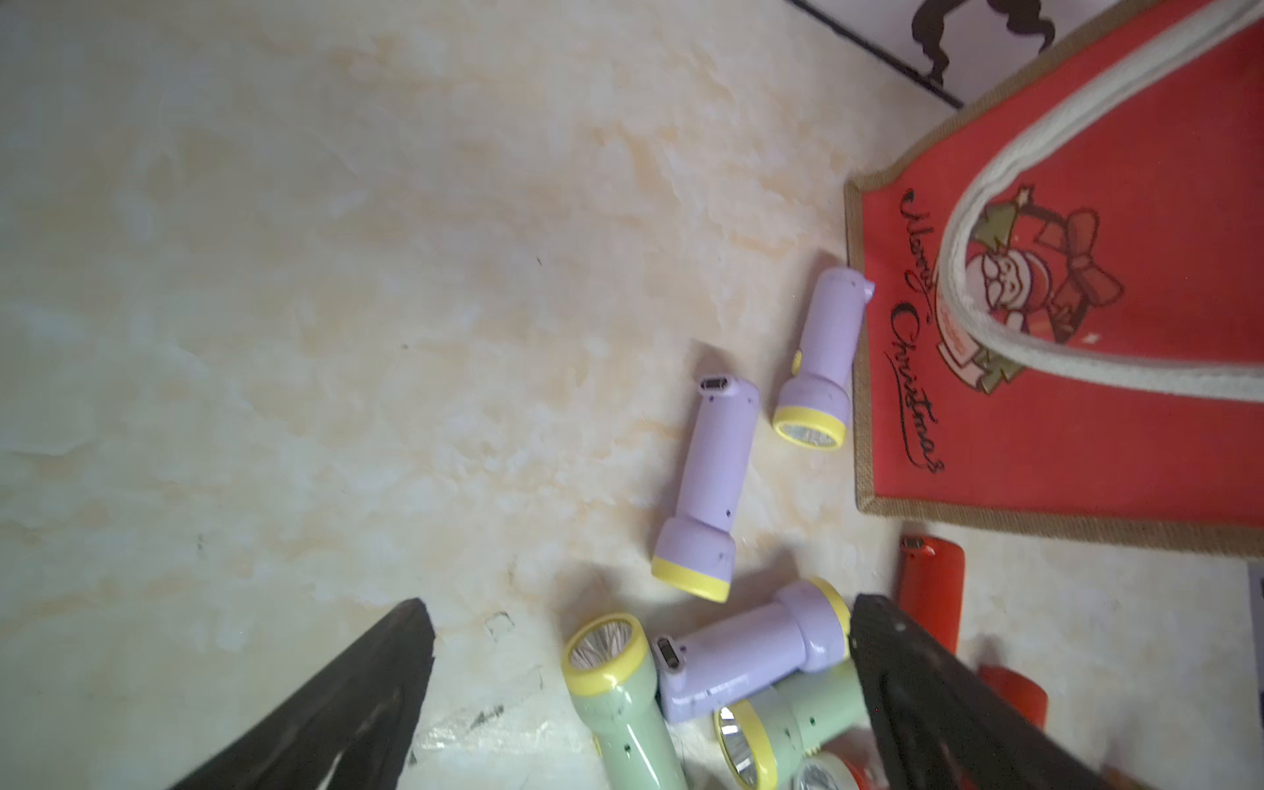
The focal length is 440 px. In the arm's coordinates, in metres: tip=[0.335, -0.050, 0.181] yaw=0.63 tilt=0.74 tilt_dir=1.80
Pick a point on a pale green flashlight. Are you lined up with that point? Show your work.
Pale green flashlight: pixel (607, 667)
Going straight down, the gripper lands at: (539, 534)
Gap right in the picture ≈ 0.031 m
Gap up in the picture ≈ -0.055 m
Picture right, in the arm's axes = (cos(yaw), sin(yaw)) = (cos(0.63), sin(0.63)) = (0.808, 0.589)
Picture up, in the arm's axes = (-sin(yaw), cos(yaw)) = (-0.589, 0.808)
Move = gap right × picture right + gap up × picture up = 0.031 × (0.808, 0.589) + (-0.055) × (-0.589, 0.808) = (0.057, -0.026) m
New position = tip + move = (0.335, -0.050) + (0.057, -0.026) = (0.392, -0.076) m
Length of the move = √(0.057² + (-0.026)²) = 0.063 m
Lined up (within 0.02 m)? 0.063 ≥ 0.02, so no
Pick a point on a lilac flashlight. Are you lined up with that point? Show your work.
Lilac flashlight: pixel (814, 404)
Going straight down, the gripper lands at: (539, 534)
Gap right in the picture ≈ 0.162 m
Gap up in the picture ≈ 0.071 m
Picture right, in the arm's axes = (cos(yaw), sin(yaw)) = (cos(0.63), sin(0.63)) = (0.808, 0.589)
Picture up, in the arm's axes = (-sin(yaw), cos(yaw)) = (-0.589, 0.808)
Move = gap right × picture right + gap up × picture up = 0.162 × (0.808, 0.589) + 0.071 × (-0.589, 0.808) = (0.089, 0.153) m
New position = tip + move = (0.335, -0.050) + (0.089, 0.153) = (0.424, 0.103) m
Length of the move = √(0.089² + 0.153²) = 0.177 m
Lined up (within 0.02 m)? 0.177 ≥ 0.02, so no
